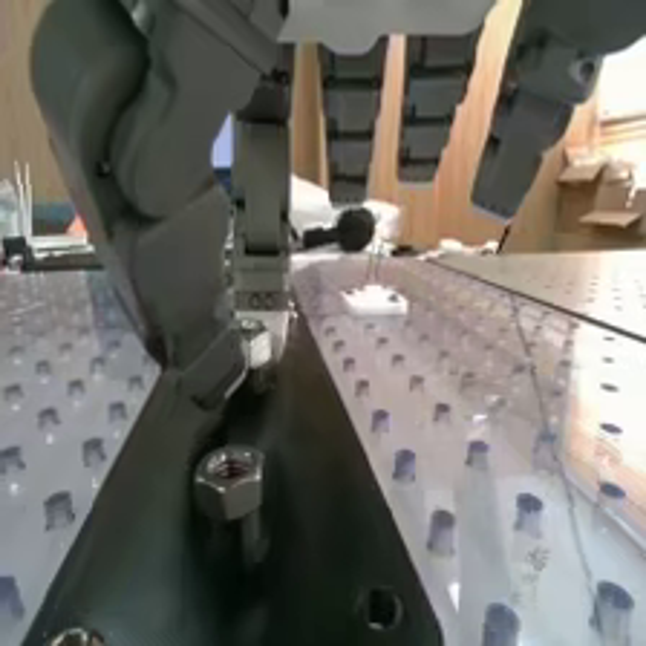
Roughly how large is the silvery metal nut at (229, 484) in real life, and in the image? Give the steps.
True span ~ 1.2 cm
Edges: (197, 484), (260, 484)
Apparent span = 260 - 197 = 63 px
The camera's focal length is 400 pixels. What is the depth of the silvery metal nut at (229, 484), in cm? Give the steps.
Depth = focal length * true span / apparent span = 400 * 1.2 / 63 = 7.6 cm
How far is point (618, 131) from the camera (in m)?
2.858
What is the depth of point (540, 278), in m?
0.395
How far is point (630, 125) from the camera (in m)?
2.782
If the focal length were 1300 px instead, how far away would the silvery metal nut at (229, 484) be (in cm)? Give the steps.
Depth = focal length * true span / apparent span = 1300 * 1.2 / 63 = 24.8 cm
